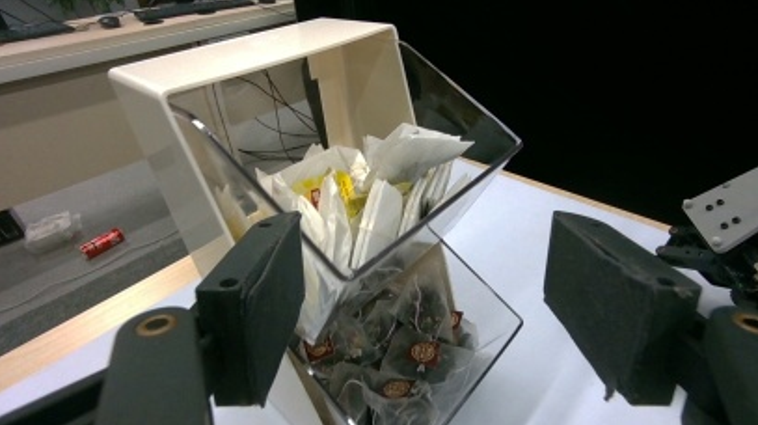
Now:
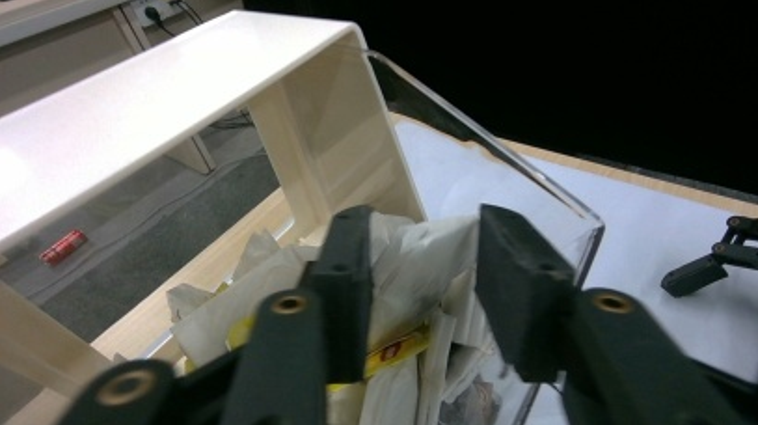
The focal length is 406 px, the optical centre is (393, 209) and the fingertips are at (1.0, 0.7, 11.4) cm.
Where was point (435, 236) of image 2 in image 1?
[421, 136]
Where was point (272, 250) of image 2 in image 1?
[324, 149]
